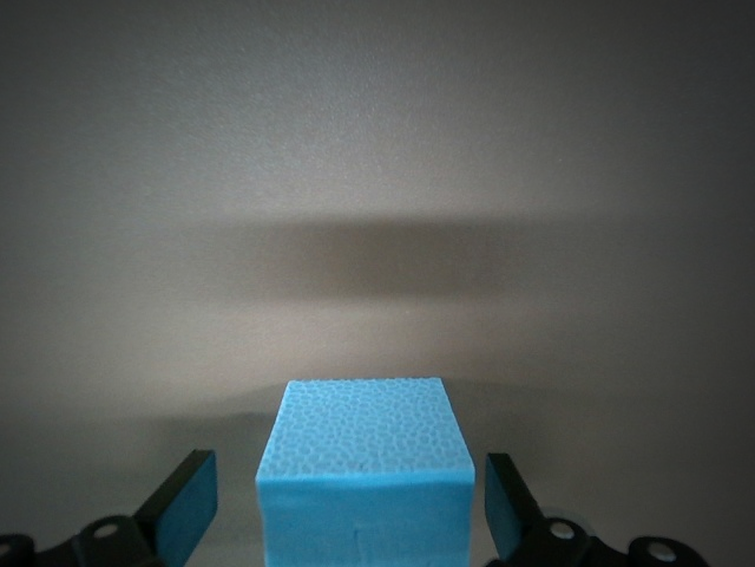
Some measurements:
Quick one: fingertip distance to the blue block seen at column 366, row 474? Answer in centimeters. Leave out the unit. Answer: 4.1
